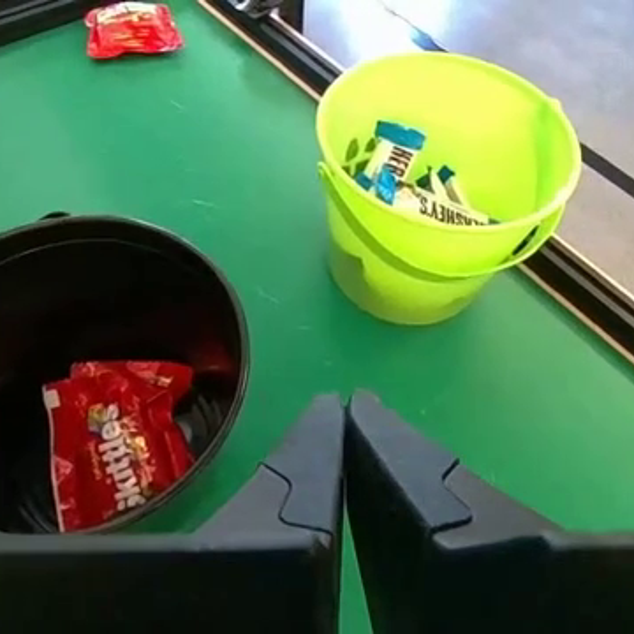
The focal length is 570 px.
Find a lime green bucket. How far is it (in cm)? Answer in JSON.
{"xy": [414, 265], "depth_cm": 30.5}
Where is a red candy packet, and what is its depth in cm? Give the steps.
Position in the image: (132, 27)
Opposite edges: (90, 33), (173, 24)
Size in the image = sqrt((173 - 90)^2 + (33 - 24)^2) = 83 px
Physical size ≈ 7.5 cm
Distance from the camera = focal length * physical size / size in the image = 570 * 7.5 / 83 = 51.5 cm
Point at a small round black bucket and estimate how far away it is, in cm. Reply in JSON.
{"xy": [81, 289], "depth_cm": 29.6}
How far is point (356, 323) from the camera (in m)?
0.38
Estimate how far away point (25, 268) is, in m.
0.27
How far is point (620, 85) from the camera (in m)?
2.02
